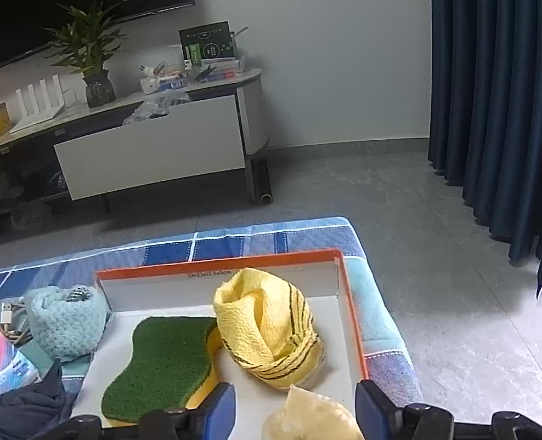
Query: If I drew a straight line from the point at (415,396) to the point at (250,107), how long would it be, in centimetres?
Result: Best guess: 119.3 cm.
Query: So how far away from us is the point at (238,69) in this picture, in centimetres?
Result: Depth: 137.0 cm.
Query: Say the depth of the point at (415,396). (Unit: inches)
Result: Around 10.1 in.
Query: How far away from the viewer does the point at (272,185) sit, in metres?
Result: Maybe 1.583 m.
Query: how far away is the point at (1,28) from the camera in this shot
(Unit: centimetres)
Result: About 129.4 cm.
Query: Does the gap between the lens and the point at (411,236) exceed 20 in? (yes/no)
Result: Yes.
